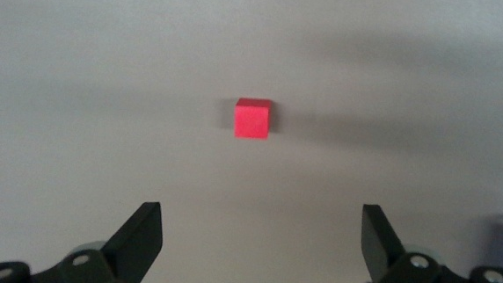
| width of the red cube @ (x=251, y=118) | 0.036 metres |
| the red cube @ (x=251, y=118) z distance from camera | 0.344 metres |
